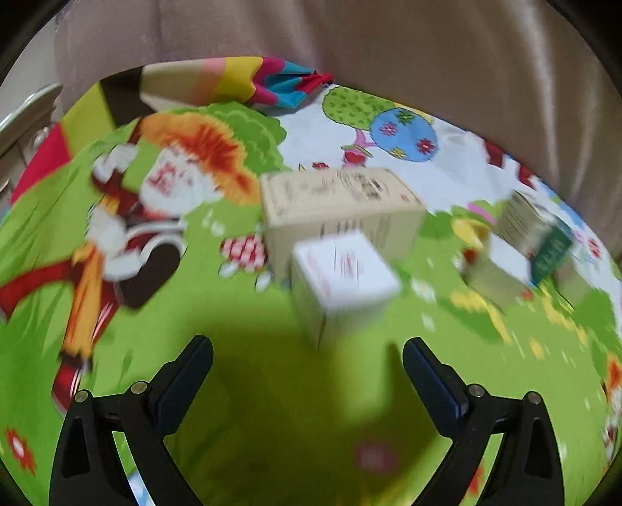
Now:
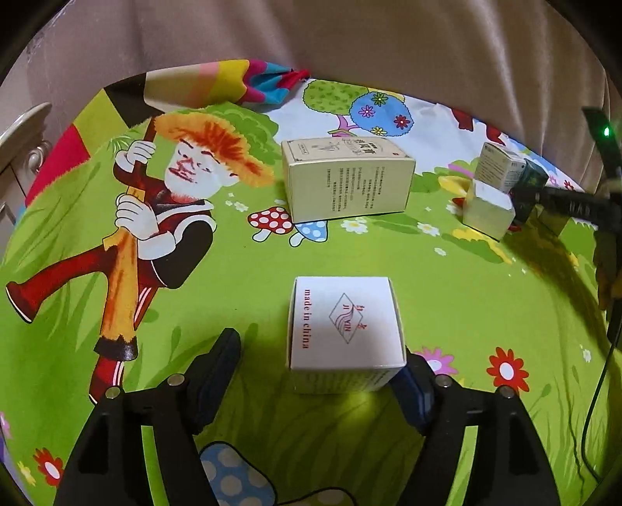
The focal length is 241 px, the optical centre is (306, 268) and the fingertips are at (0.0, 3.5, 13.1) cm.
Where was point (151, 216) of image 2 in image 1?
[120, 232]
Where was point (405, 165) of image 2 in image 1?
[411, 216]
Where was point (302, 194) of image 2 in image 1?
[279, 244]
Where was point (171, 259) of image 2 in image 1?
[133, 282]
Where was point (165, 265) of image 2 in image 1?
[127, 286]
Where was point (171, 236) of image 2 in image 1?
[137, 256]
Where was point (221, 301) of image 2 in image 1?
[171, 338]
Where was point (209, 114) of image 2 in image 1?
[207, 115]
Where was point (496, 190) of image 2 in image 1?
[514, 250]
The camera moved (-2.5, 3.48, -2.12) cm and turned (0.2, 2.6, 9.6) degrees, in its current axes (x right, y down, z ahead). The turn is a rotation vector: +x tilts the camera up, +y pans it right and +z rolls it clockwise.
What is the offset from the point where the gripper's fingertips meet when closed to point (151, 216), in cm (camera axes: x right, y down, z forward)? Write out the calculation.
Match in image 1: (120, 232)
Lens distortion: too large to triangulate
Estimated depth ≈ 14.3 cm
Right of the camera ≈ -11.1 cm
Down from the camera ≈ -3.7 cm
Offset = (right, down, depth) − fingertips = (-11.1, -3.7, 14.3) − (0.0, 3.5, 13.1) = (-11.1, -7.2, 1.2) cm
If I closed now, would that point be between the fingertips? no
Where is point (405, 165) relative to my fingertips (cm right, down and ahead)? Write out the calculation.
Match in image 1: (411, 216)
Lens distortion: too large to triangulate
Estimated depth ≈ 15.5 cm
Right of the camera ≈ 7.3 cm
Down from the camera ≈ -7.6 cm
Offset = (right, down, depth) − fingertips = (7.3, -7.6, 15.5) − (0.0, 3.5, 13.1) = (7.3, -11.1, 2.4) cm
If I closed now, would that point be between the fingertips? no
